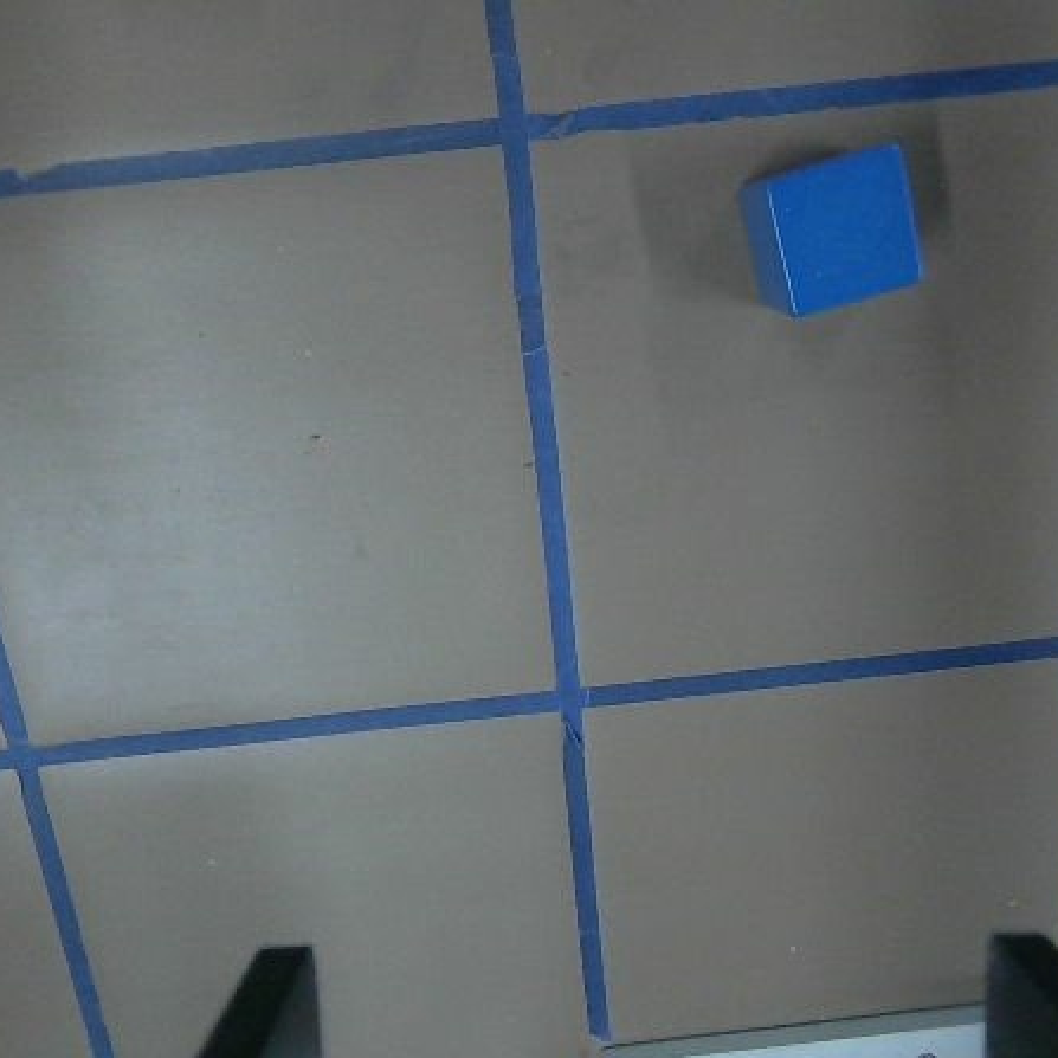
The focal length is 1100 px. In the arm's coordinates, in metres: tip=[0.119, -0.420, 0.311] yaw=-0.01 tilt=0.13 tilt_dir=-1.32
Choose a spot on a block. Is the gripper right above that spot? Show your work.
Block: at (829, 223)
Going straight down, the gripper lands at: (565, 528)
Offset right in the image: about 0.094 m
Offset up in the image: about 0.119 m
Image right, in the arm's axes = (cos(yaw), sin(yaw)) = (cos(-0.01), sin(-0.01)) = (1.000, -0.010)
Image up, in the arm's axes = (-sin(yaw), cos(yaw)) = (0.010, 1.000)
Move = offset right * image right + offset up * image up = 0.094 * (1.000, -0.010) + 0.119 * (0.010, 1.000) = (0.095, 0.118) m
Goal = tip + move = (0.119, -0.420) + (0.095, 0.118) = (0.214, -0.302) m
Length of the move = sqrt(0.095^2 + 0.118^2) = 0.151 m
Lined up (within 0.02 m)? 0.151 >= 0.02, so no
